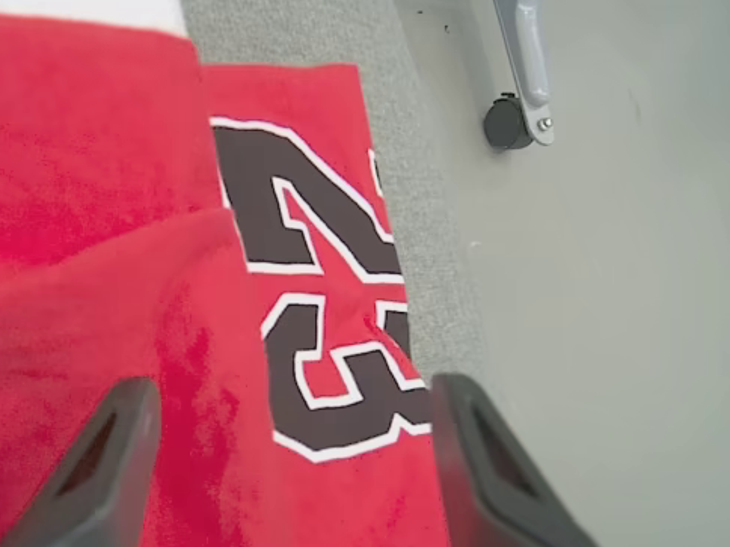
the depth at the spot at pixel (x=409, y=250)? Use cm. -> roughly 22.9 centimetres
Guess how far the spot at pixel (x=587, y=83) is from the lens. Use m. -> roughly 1.061 metres
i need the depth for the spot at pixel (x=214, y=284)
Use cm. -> roughly 16.2 centimetres
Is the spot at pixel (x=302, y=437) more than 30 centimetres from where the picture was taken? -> no
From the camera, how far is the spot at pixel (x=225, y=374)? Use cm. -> roughly 15.6 centimetres
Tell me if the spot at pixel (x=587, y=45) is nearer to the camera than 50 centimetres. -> no
